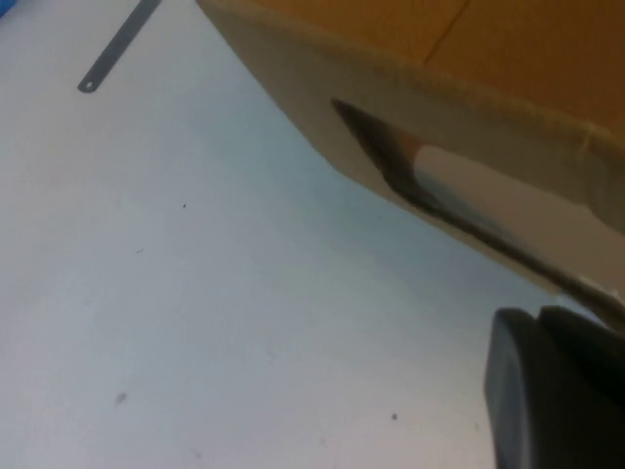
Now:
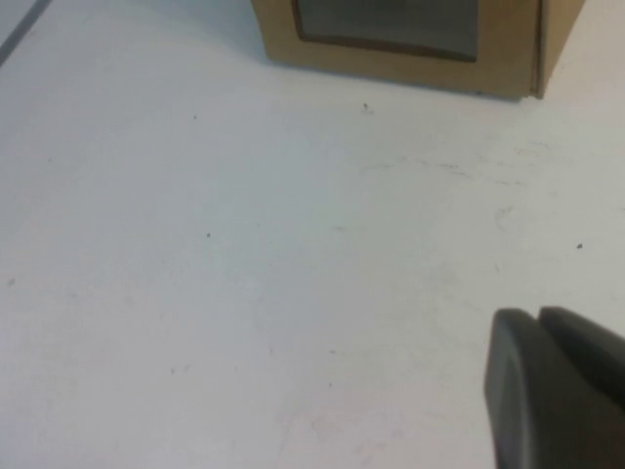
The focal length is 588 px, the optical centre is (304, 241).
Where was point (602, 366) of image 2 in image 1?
on the gripper
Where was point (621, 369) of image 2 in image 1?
on the gripper
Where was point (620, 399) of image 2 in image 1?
on the gripper
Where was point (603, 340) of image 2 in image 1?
on the gripper
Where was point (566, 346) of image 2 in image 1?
on the gripper
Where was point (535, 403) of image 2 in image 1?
on the gripper
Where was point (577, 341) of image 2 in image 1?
on the gripper
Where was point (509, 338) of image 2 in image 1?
on the gripper
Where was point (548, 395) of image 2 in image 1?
on the gripper
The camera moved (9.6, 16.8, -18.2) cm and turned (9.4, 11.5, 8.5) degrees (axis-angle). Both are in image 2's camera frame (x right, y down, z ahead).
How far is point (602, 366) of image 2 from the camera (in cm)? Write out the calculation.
Same point in image 1: it moves with the camera, so can't triangulate
Depth ≈ 8.7 cm
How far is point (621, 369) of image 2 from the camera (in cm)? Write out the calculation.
Same point in image 1: it moves with the camera, so can't triangulate
Depth ≈ 8.5 cm
